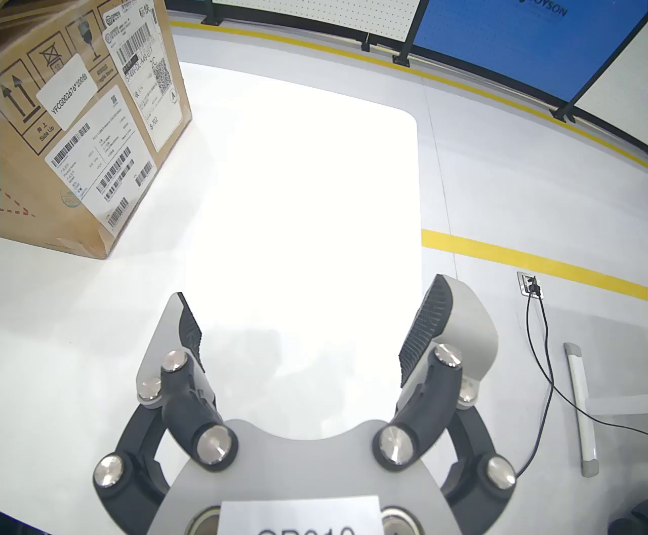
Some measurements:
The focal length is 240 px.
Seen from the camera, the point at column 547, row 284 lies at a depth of 1117 mm.
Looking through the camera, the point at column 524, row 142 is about 1632 mm away.
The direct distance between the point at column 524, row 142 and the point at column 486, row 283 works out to 1370 mm.
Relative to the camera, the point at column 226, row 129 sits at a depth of 332 mm.
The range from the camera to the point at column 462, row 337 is 78 mm.
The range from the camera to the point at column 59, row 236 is 198 mm.
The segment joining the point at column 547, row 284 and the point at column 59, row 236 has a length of 1598 mm.
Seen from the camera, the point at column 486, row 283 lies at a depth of 1021 mm.
